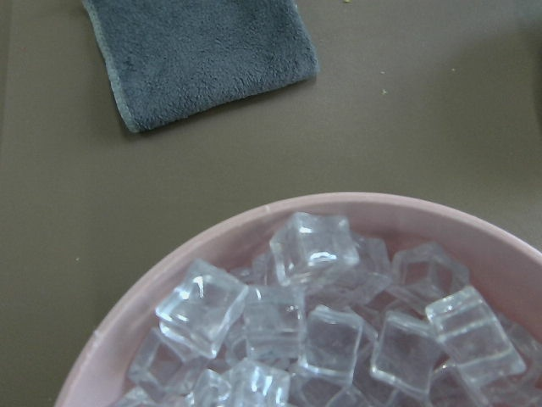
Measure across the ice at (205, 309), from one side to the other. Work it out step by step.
True span ≈ 2.6 cm
Opposite edges: (173, 290), (230, 324)
Apparent span = √((230 - 173)² + (324 - 290)²) = 66 px
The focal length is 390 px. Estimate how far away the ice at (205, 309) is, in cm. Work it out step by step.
Depth = focal length × true span / apparent span = 390 × 2.6 / 66 = 15.4 cm
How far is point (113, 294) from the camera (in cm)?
22.7
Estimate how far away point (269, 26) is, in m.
0.24
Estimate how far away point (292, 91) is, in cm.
25.0
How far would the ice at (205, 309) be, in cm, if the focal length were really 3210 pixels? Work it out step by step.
Depth = focal length × true span / apparent span = 3210 × 2.6 / 66 = 126.5 cm
